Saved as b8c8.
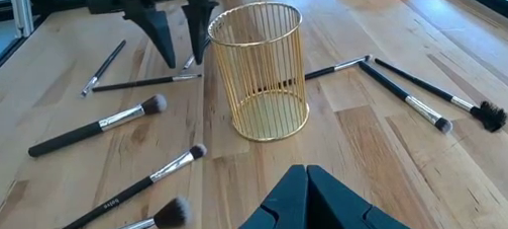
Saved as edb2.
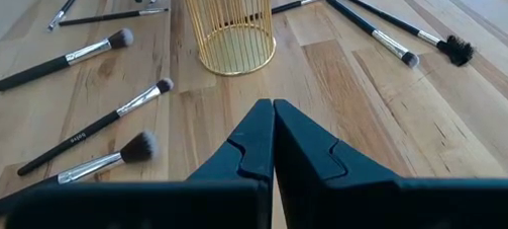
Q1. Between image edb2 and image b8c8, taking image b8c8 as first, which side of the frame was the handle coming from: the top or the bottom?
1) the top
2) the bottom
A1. 2

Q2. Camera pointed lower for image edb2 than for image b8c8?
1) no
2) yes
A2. 2

